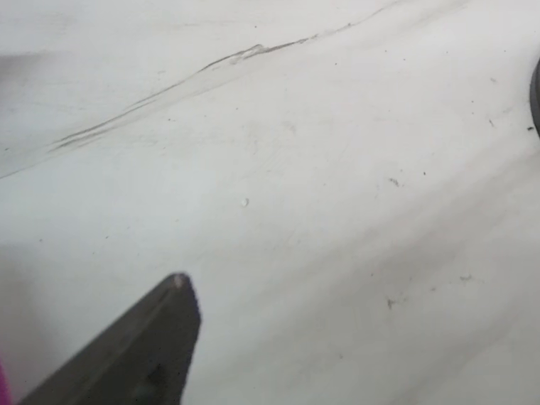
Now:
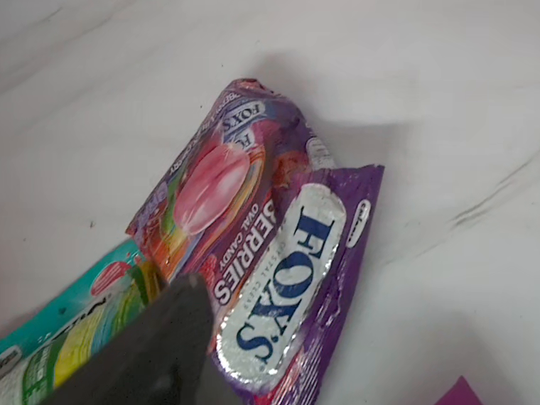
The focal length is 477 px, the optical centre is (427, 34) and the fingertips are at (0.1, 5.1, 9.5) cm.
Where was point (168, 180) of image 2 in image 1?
out of view
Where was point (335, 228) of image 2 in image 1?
out of view
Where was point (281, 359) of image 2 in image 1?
out of view
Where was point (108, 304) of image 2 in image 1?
out of view
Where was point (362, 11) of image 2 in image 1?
out of view
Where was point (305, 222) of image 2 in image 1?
out of view
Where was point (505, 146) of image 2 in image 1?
[156, 71]
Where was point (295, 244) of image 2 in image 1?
out of view
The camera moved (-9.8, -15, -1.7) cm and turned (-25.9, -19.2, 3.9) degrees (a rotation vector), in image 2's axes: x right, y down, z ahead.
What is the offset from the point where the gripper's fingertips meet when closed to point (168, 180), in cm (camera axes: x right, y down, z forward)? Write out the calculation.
Same point in image 1: out of view, so can't triangulate
Depth by eye ≈ 29.0 cm
Right of the camera ≈ -15.7 cm
Down from the camera ≈ 8.3 cm
Offset = (right, down, depth) - fingertips = (-15.7, 8.3, 29.0) - (0.1, 5.1, 9.5) = (-15.8, 3.2, 19.5) cm
Is that point where the fingertips would close? no
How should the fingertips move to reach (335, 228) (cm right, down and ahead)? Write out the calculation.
Same point in image 1: out of view, so can't triangulate
Depth by eye ≈ 24.5 cm
Right of the camera ≈ -4.7 cm
Down from the camera ≈ 9.3 cm
Offset = (right, down, depth) - fingertips = (-4.7, 9.3, 24.5) - (0.1, 5.1, 9.5) = (-4.8, 4.2, 15.0) cm
Is that point where the fingertips would close? no
